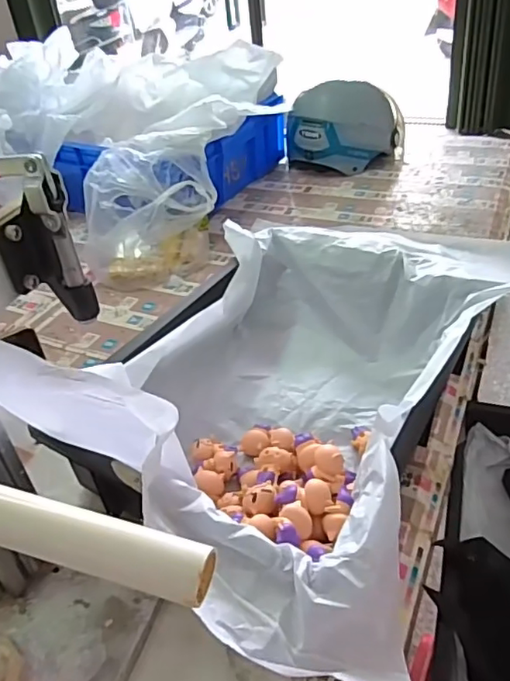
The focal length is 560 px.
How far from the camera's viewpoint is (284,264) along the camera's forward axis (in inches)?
30.06

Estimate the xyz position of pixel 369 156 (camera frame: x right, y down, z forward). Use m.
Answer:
(0.230, -0.370, 1.114)

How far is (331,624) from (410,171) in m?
0.93

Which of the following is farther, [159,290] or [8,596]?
[159,290]

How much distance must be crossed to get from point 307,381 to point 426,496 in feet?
0.60

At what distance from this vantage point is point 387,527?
1.359ft

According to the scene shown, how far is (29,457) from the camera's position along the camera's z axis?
24.50 inches

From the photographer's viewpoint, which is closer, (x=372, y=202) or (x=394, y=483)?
(x=394, y=483)

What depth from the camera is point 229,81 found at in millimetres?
1137

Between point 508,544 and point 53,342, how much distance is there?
0.65 m

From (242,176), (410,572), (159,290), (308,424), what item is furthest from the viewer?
(242,176)

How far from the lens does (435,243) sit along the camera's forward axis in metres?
0.87

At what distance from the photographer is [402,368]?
65.0 cm

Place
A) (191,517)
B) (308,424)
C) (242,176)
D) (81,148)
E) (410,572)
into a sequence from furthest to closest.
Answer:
(242,176) → (81,148) → (308,424) → (410,572) → (191,517)

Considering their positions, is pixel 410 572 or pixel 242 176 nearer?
pixel 410 572

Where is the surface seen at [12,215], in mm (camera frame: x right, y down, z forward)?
(-175, -91, 405)

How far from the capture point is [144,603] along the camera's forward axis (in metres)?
0.48

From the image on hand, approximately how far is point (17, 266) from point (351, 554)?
316mm

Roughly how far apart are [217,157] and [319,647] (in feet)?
2.71

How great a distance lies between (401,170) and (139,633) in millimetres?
961

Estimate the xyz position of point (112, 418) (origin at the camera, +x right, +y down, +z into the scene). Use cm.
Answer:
(-11.5, 6.3, 45.9)

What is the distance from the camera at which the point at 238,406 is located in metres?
0.63

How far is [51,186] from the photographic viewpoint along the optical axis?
1.290 feet
